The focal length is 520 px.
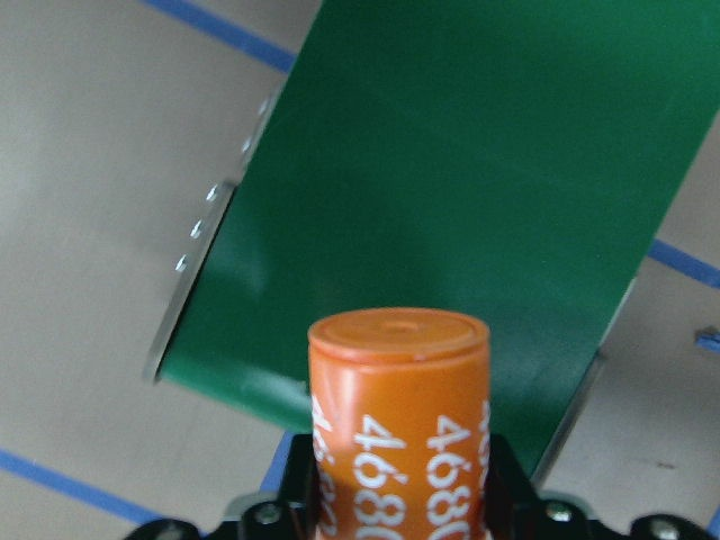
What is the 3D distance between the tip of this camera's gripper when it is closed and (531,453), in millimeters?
67

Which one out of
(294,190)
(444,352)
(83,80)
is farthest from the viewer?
(83,80)

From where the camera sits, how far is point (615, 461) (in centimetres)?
28.3

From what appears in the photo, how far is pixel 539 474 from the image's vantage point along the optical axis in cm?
20.2

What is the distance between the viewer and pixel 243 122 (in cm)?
25.4

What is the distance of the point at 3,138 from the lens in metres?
0.249

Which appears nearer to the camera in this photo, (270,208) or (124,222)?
(270,208)

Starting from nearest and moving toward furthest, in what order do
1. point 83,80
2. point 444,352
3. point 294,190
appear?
point 444,352 < point 294,190 < point 83,80

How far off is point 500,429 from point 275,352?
9.1 cm

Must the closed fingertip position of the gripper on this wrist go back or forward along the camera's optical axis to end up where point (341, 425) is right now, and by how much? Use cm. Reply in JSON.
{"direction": "back", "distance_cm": 3.1}

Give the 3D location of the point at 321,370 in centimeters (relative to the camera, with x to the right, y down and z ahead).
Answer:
(-1.1, 2.6, 13.2)

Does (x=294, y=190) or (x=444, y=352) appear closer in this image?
(x=444, y=352)

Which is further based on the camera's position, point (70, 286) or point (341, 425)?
point (70, 286)

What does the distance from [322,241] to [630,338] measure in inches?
7.25

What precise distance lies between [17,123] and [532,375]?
26.1 cm

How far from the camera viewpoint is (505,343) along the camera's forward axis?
196 mm

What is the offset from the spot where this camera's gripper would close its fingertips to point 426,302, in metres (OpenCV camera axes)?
(0.011, -0.046, 0.033)

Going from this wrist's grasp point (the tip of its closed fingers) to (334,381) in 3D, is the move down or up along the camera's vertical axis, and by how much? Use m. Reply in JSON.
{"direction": "up", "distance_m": 0.031}

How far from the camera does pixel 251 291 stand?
19.0cm

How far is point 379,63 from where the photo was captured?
183mm

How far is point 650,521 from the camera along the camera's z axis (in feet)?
0.349

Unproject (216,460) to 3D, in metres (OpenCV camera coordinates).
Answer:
(-0.077, 0.100, 0.271)

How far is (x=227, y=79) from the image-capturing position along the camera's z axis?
251 millimetres

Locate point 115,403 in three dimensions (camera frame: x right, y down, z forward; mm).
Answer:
(-128, 68, 266)

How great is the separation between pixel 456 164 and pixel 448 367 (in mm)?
89

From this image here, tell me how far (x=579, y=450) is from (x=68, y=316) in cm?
27.6

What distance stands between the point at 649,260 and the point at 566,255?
0.107 metres
